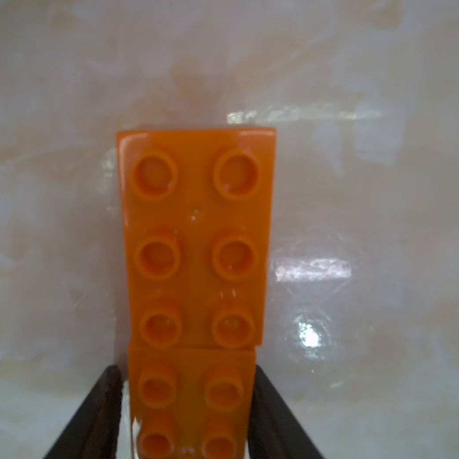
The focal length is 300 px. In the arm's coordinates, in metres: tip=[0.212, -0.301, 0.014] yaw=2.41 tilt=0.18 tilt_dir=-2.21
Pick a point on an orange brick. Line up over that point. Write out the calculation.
Orange brick: pixel (195, 295)
Going straight down, the gripper lands at: (186, 378)
Gap right in the image ≈ 0.002 m
Gap up in the image ≈ 0.038 m
Image right, in the arm's axes = (cos(yaw), sin(yaw)) = (cos(2.41), sin(2.41)) = (-0.744, 0.668)
Image up, in the arm's axes = (-sin(yaw), cos(yaw)) = (-0.668, -0.744)
Move = gap right × image right + gap up × image up = 0.002 × (-0.744, 0.668) + 0.038 × (-0.668, -0.744) = (-0.027, -0.027) m
Target = tip + move = (0.212, -0.301) + (-0.027, -0.027) = (0.185, -0.328) m
Distance to move = √((-0.027)² + (-0.027)²) = 0.038 m
Lined up before the move (within 0.02 m)? 0.038 ≥ 0.02, so no
